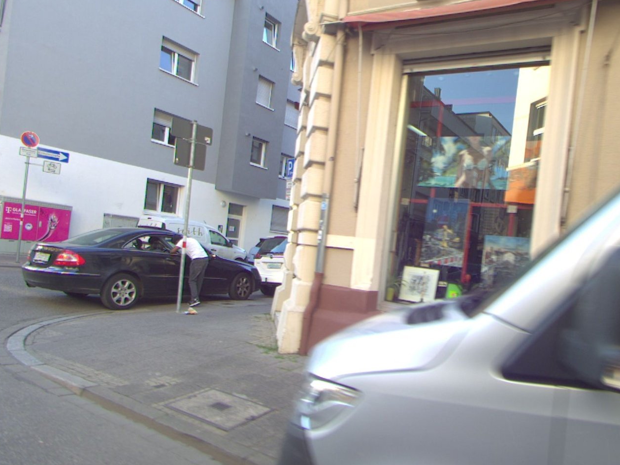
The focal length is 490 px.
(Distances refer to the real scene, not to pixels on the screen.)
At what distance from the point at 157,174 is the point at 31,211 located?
4880 millimetres

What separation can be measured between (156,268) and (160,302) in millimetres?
1487

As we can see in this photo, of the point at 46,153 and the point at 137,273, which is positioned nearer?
the point at 137,273

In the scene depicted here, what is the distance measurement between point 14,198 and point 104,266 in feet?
31.1

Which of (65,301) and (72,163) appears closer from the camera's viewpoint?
(65,301)

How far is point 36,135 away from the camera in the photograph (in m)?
16.8

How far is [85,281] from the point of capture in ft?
27.9

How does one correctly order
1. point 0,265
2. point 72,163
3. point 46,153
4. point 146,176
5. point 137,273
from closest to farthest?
point 137,273, point 0,265, point 46,153, point 72,163, point 146,176

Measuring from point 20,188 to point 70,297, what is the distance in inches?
330

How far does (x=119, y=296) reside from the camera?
29.3 ft

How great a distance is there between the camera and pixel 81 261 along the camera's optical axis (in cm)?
847

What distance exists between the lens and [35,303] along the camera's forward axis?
8.96m

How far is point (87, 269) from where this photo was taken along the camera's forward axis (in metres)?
8.56

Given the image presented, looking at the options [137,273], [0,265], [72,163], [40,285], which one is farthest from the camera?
[72,163]

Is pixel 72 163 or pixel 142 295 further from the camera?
pixel 72 163

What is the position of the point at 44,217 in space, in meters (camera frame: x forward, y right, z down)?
(16.67, -8.29, -0.37)

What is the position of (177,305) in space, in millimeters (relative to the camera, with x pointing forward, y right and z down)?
(10392, -2673, 1473)

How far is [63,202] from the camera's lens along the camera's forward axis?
1754 centimetres

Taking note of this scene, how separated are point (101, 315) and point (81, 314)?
293mm

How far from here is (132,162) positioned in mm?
19362

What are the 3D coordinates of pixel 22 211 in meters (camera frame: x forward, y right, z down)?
(16.13, -8.61, -0.55)

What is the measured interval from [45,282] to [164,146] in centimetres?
1269

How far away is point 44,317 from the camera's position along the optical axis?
26.0ft
